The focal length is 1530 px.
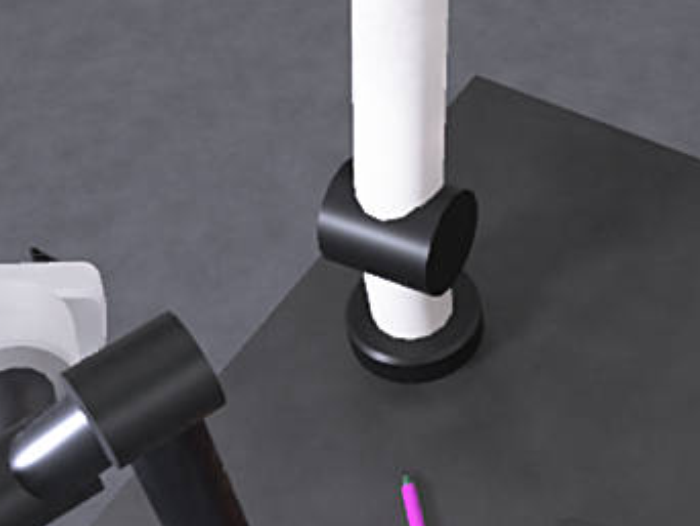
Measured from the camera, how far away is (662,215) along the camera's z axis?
4.522 ft

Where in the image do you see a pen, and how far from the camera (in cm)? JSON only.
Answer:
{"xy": [416, 522], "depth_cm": 119.6}

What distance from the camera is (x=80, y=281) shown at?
922mm

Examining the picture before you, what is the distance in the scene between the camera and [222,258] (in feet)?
7.725

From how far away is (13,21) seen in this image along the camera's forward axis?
9.136 ft

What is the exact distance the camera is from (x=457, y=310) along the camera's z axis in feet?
4.254

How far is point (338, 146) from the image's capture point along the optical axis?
2.476 m
